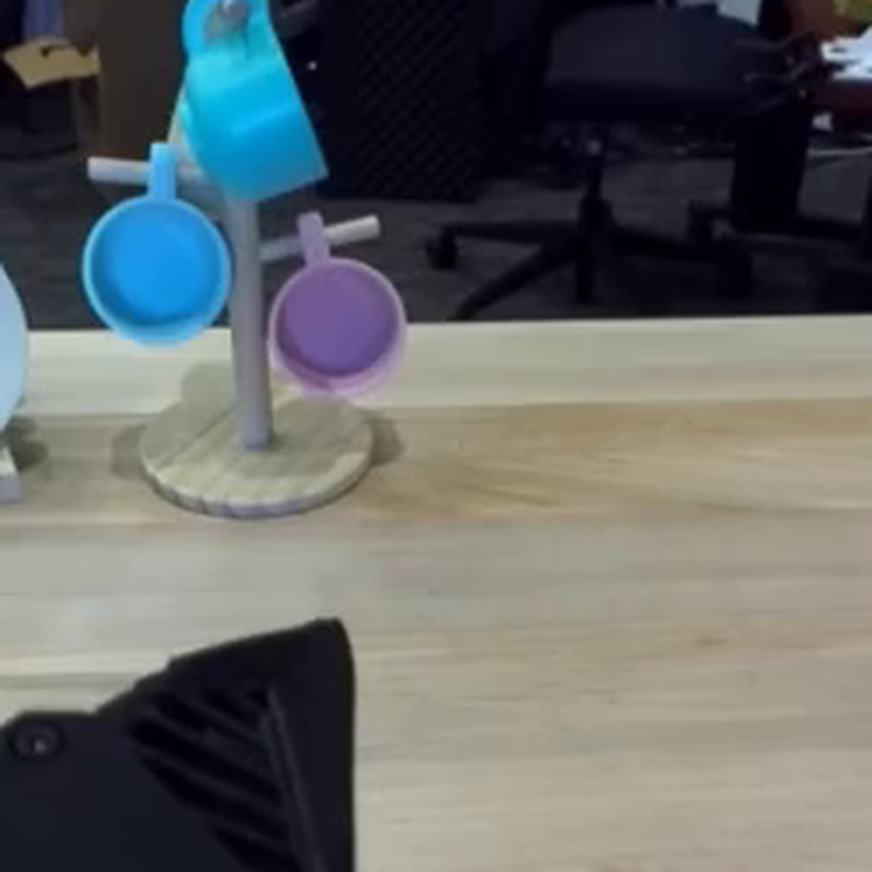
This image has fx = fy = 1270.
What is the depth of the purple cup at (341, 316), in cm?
51.0
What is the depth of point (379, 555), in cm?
49.9
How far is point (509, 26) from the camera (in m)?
2.305
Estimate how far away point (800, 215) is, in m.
2.930
